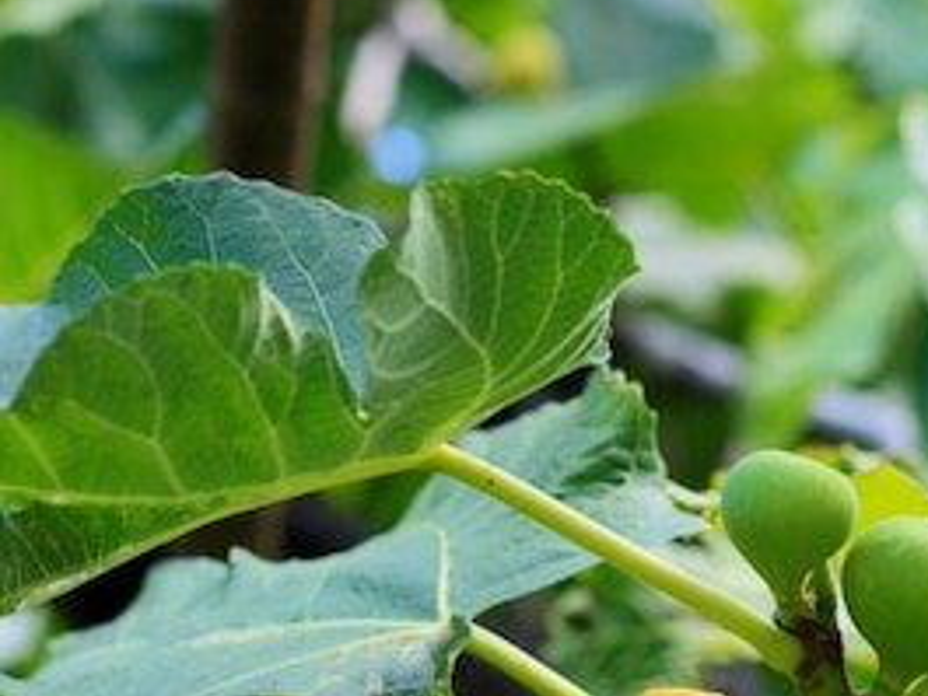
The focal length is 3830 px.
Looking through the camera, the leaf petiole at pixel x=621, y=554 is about 72.6 cm away.
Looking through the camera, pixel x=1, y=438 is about 68.8 cm away.
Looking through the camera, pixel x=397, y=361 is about 71.0 cm away.
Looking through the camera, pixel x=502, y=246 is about 71.0 cm away.
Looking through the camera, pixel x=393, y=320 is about 70.7 cm away.
